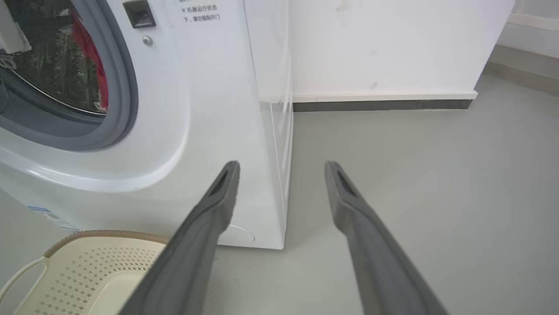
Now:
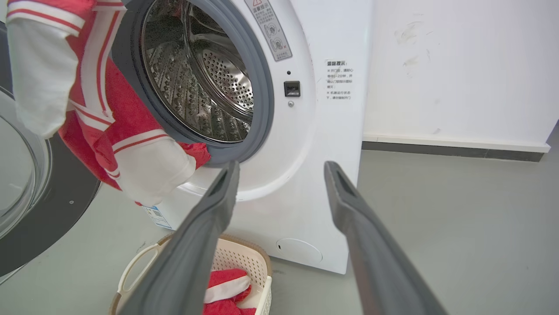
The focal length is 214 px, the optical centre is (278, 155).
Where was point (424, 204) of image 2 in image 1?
[362, 162]
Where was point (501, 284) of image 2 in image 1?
[436, 232]
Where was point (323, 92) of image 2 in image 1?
[177, 9]
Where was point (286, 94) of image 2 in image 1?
[135, 25]
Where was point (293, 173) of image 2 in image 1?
[183, 144]
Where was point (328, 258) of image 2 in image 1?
[261, 237]
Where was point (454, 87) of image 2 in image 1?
[387, 35]
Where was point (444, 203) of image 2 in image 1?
[381, 159]
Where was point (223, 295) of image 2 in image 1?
hidden
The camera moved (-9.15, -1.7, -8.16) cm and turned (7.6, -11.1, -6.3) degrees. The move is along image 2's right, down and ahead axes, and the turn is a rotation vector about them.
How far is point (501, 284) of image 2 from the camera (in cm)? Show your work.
Match in image 1: (436, 232)
Lens distortion: too large to triangulate
Depth by eye: about 46.4 cm
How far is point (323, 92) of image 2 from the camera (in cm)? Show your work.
Match in image 1: (177, 9)
Lens distortion: small
Corrected for the turn = (177, 9) rotated by (-7.6, 11.1, 6.3) degrees = (242, 48)
Parallax in x = 242 - 323 = -81 px
Pixels from centre = 242 - 278 = -36 px
Depth = (focal length * move right - pixels from centre * move ahead) / parallax = (214 * (-9.15) - (-36) * (-8.16)) / (-81) = (-1958.1 - 293.76) / (-81) = -2251.86 / (-81) = 27.8 cm
